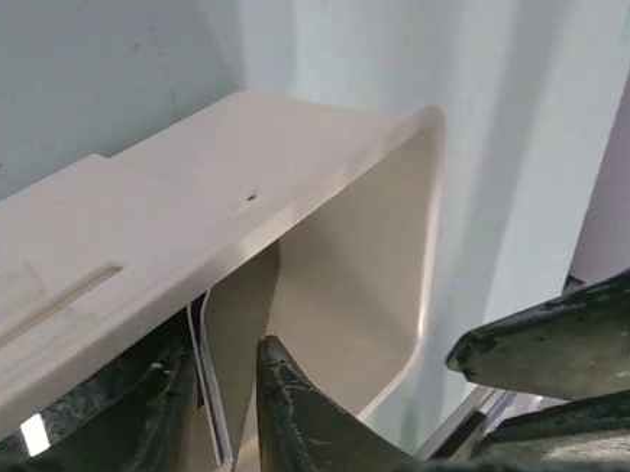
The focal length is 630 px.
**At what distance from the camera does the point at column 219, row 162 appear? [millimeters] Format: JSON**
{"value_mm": 145}

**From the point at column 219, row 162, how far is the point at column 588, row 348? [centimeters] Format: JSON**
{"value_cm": 10.0}

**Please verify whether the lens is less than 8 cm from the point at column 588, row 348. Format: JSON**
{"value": false}

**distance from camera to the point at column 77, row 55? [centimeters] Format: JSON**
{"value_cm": 14.4}

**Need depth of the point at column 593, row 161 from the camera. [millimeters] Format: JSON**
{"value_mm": 548}

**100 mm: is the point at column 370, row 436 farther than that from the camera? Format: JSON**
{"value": false}

